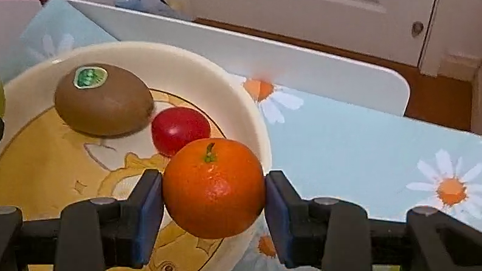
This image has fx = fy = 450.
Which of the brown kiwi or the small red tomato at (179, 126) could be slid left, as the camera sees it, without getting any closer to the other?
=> the brown kiwi
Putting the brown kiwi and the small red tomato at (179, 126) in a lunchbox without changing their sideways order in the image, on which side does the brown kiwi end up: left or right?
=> left
